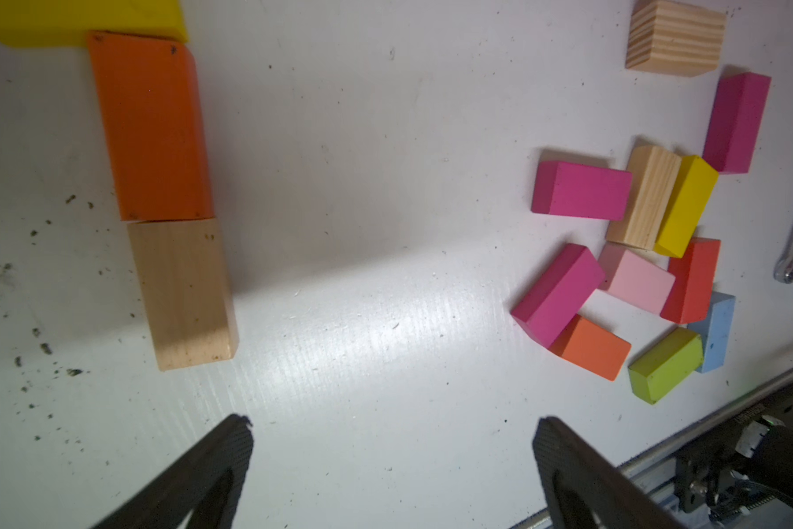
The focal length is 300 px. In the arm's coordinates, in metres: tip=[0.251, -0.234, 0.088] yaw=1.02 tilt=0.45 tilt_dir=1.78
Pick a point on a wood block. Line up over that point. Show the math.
Wood block: pixel (180, 261)
Going straight down, the gripper lands at: (351, 338)
Offset right in the image ≈ -0.072 m
Offset up in the image ≈ 0.046 m
Image right, in the arm's axes = (cos(yaw), sin(yaw)) = (cos(1.02), sin(1.02)) = (0.523, 0.852)
Image up, in the arm's axes = (-sin(yaw), cos(yaw)) = (-0.852, 0.523)
Move = offset right · image right + offset up · image up = -0.072 · (0.523, 0.852) + 0.046 · (-0.852, 0.523) = (-0.077, -0.037) m
Target = tip + move = (0.251, -0.234) + (-0.077, -0.037) = (0.174, -0.271) m
Distance to move = √((-0.077)² + (-0.037)²) = 0.085 m
Lined up already (within 0.02 m)? 0.085 ≥ 0.02, so no
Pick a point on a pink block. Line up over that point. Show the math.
Pink block: pixel (547, 309)
Going straight down, the gripper lands at: (351, 338)
Offset right in the image ≈ 0.118 m
Offset up in the image ≈ 0.008 m
Image right, in the arm's axes = (cos(yaw), sin(yaw)) = (cos(1.02), sin(1.02)) = (0.523, 0.852)
Image up, in the arm's axes = (-sin(yaw), cos(yaw)) = (-0.852, 0.523)
Move = offset right · image right + offset up · image up = 0.118 · (0.523, 0.852) + 0.008 · (-0.852, 0.523) = (0.055, 0.105) m
Target = tip + move = (0.251, -0.234) + (0.055, 0.105) = (0.306, -0.129) m
Distance to move = √(0.055² + 0.105²) = 0.119 m
Lined up already (within 0.02 m)? 0.119 ≥ 0.02, so no
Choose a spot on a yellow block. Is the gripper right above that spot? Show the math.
Yellow block: pixel (697, 175)
Going straight down, the gripper lands at: (351, 338)
Offset right in the image ≈ 0.231 m
Offset up in the image ≈ 0.086 m
Image right, in the arm's axes = (cos(yaw), sin(yaw)) = (cos(1.02), sin(1.02)) = (0.523, 0.852)
Image up, in the arm's axes = (-sin(yaw), cos(yaw)) = (-0.852, 0.523)
Move = offset right · image right + offset up · image up = 0.231 · (0.523, 0.852) + 0.086 · (-0.852, 0.523) = (0.048, 0.242) m
Target = tip + move = (0.251, -0.234) + (0.048, 0.242) = (0.299, 0.008) m
Distance to move = √(0.048² + 0.242²) = 0.247 m
Lined up (within 0.02 m)? 0.247 ≥ 0.02, so no
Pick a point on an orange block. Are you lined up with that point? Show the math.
Orange block: pixel (145, 70)
Going straight down, the gripper lands at: (351, 338)
Offset right in the image ≈ -0.074 m
Offset up in the image ≈ 0.112 m
Image right, in the arm's axes = (cos(yaw), sin(yaw)) = (cos(1.02), sin(1.02)) = (0.523, 0.852)
Image up, in the arm's axes = (-sin(yaw), cos(yaw)) = (-0.852, 0.523)
Move = offset right · image right + offset up · image up = -0.074 · (0.523, 0.852) + 0.112 · (-0.852, 0.523) = (-0.134, -0.004) m
Target = tip + move = (0.251, -0.234) + (-0.134, -0.004) = (0.117, -0.238) m
Distance to move = √((-0.134)² + (-0.004)²) = 0.134 m
Lined up (within 0.02 m)? 0.134 ≥ 0.02, so no
